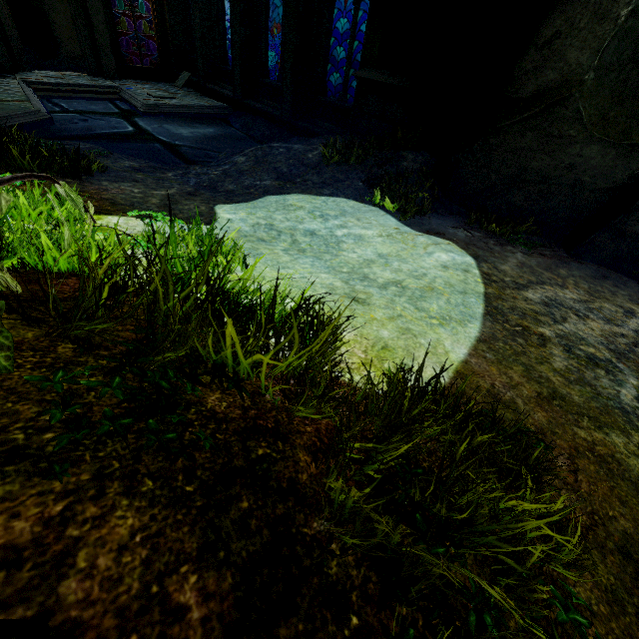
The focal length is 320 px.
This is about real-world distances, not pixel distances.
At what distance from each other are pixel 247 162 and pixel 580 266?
6902 millimetres

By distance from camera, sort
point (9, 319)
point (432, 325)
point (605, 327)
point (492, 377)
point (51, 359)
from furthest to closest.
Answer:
point (605, 327) > point (432, 325) > point (492, 377) > point (9, 319) > point (51, 359)

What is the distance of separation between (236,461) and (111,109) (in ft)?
46.9

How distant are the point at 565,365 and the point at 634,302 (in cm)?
284

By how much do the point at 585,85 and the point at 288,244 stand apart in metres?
4.44

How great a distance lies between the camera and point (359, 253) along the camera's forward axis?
4.62 meters

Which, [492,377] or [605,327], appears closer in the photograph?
[492,377]

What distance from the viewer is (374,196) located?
6.10 meters

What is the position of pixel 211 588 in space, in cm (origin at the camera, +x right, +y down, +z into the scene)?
(-26, 65, 78)

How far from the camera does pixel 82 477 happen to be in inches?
32.0

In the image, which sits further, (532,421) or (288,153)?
(288,153)

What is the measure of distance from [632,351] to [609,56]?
378cm

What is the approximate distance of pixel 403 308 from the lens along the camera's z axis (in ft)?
10.3

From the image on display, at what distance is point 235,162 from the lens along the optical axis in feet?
24.5

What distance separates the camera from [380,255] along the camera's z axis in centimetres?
461

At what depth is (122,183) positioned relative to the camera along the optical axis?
5.51 metres

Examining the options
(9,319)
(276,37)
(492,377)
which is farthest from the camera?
(276,37)

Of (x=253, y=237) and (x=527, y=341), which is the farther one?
(x=253, y=237)

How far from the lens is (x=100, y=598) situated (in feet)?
2.19

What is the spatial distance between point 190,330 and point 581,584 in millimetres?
1962

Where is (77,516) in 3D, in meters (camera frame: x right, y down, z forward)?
(-0.56, 0.46, 0.74)

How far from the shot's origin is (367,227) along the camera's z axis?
5.36m

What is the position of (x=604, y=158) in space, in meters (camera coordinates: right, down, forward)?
(4.08, -2.31, 4.57)
